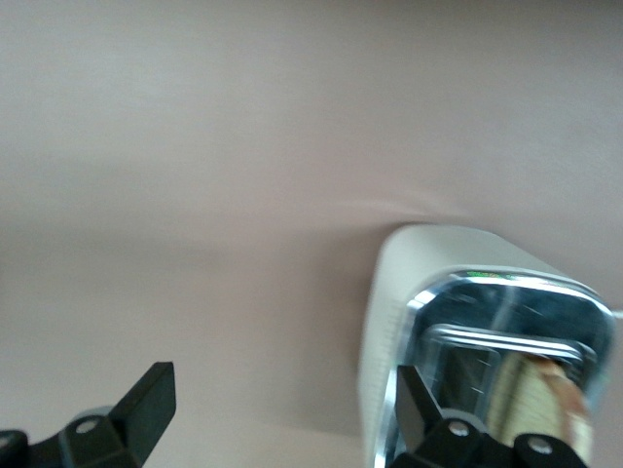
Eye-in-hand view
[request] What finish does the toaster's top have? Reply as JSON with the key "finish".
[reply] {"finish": "shiny and reflective"}
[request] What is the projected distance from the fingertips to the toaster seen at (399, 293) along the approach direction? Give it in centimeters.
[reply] about 13.6 cm
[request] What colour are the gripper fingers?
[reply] The gripper fingers are black.
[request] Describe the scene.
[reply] A toaster with a piece of bread in it sits at the lower right on a plain, pale surface. Two gripper fingers reach in from the bottom of the view, one at the left and one in front of the toaster.
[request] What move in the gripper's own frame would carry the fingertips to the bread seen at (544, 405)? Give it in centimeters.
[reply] right 16.7 cm; down 6.4 cm; forward 7.9 cm
